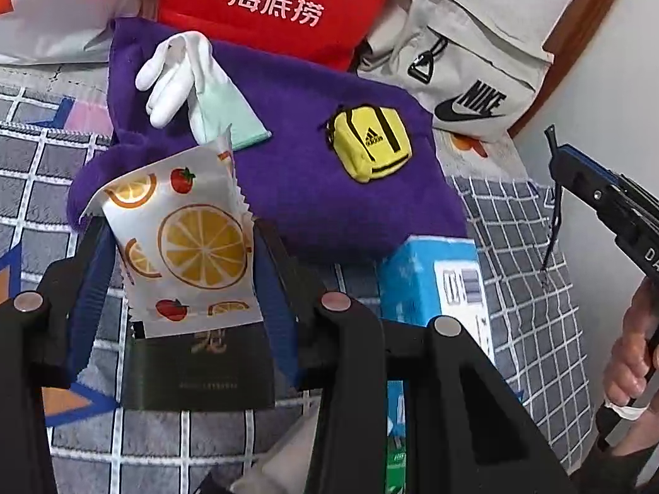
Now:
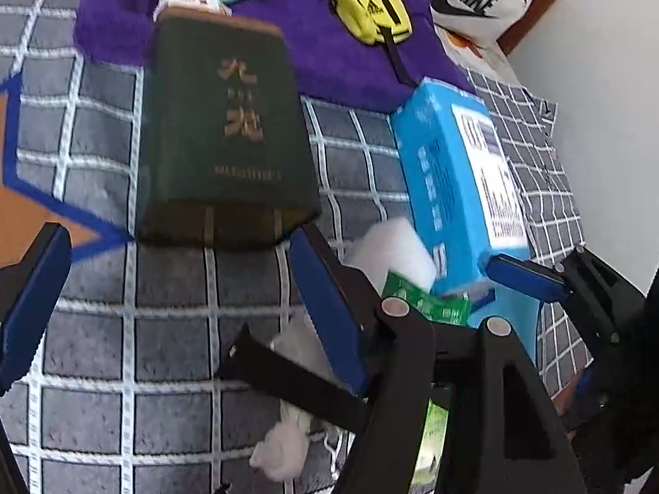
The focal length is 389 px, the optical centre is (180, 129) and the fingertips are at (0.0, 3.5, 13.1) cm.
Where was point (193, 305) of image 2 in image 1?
[169, 456]
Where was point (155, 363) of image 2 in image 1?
out of view
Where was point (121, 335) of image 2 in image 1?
[109, 476]
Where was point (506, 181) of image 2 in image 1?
[482, 328]
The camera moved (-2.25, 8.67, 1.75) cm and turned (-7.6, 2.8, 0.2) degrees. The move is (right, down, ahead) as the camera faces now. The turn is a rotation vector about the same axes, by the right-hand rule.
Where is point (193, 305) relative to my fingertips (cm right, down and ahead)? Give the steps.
Match in image 1: (169, 456)
Lens distortion: too large to triangulate
Estimated depth: about 18.3 cm
Right of the camera: about 0.7 cm
Down from the camera: about 8.9 cm
From the fingertips = (right, down, depth) - fingertips = (0.7, 8.9, 18.3) - (0.0, 3.5, 13.1) = (0.7, 5.4, 5.2) cm
Is that point where the fingertips would close? no
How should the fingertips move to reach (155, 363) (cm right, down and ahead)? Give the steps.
Match in image 1: out of view, so can't triangulate
Estimated depth: about 16.1 cm
Right of the camera: about -1.2 cm
Down from the camera: about 11.1 cm
From the fingertips = (right, down, depth) - fingertips = (-1.2, 11.1, 16.1) - (0.0, 3.5, 13.1) = (-1.2, 7.6, 3.0) cm
Is that point where the fingertips would close? no
